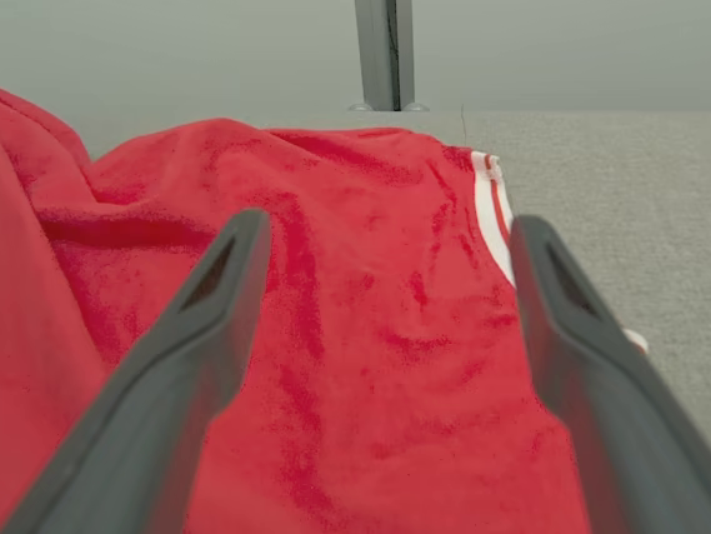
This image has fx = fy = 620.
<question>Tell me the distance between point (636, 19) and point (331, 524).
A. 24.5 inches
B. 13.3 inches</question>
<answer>A.</answer>
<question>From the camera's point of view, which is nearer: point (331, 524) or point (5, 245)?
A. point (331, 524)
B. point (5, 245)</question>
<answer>A.</answer>
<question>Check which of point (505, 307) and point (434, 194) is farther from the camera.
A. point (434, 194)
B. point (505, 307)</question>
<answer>A.</answer>
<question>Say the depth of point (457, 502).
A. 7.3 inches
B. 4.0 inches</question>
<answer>A.</answer>
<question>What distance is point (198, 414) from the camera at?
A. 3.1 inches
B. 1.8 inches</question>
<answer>A.</answer>
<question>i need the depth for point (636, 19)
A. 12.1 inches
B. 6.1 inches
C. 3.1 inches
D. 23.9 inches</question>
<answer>D.</answer>
